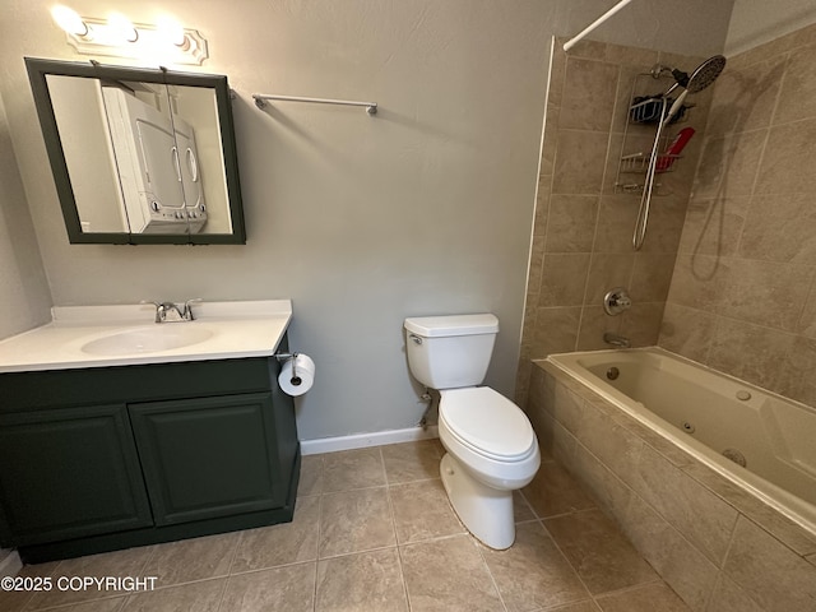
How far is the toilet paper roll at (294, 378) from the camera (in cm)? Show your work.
Edge pixels: (296, 353), (296, 397)
Physical span ≈ 17.6 cm
Apparent span = 397 − 353 = 44 px
Focal length ≈ 320 px
Depth = focal length × physical span ÷ apparent span = 320 × 17.6 ÷ 44 = 128.0 cm
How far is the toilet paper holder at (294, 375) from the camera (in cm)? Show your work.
Edge pixels: (289, 353), (294, 386)
Physical span ≈ 13.2 cm
Apparent span = √((294 − 289)² + (386 − 353)²) = 33 px
Depth = focal length × physical span ÷ apparent span = 320 × 13.2 ÷ 33 = 128.0 cm
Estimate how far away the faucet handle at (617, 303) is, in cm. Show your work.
Edge pixels: (603, 302), (631, 302)
Physical span ≈ 16.0 cm
Apparent span = 631 − 603 = 28 px
Depth = focal length × physical span ÷ apparent span = 320 × 16.0 ÷ 28 = 182.9 cm
